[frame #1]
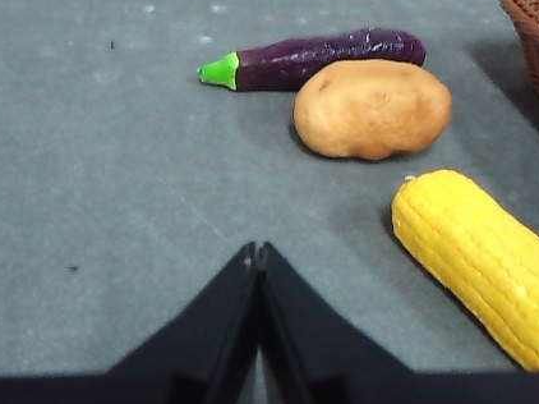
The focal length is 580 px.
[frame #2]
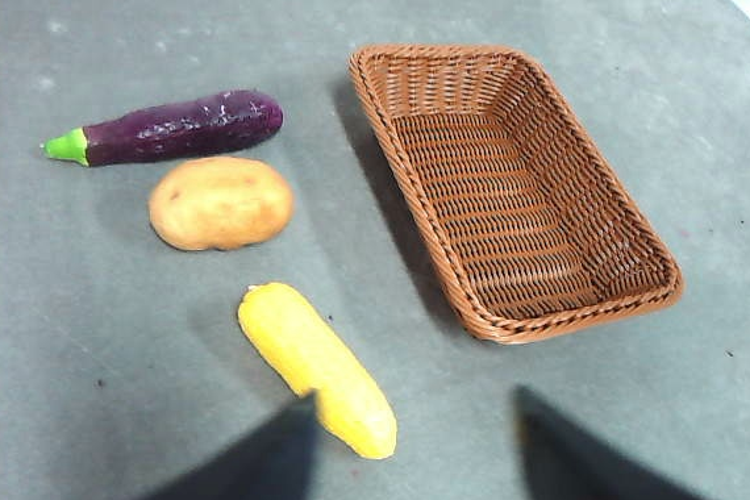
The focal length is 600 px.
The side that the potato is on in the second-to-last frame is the right.
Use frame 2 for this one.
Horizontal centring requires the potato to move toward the right.
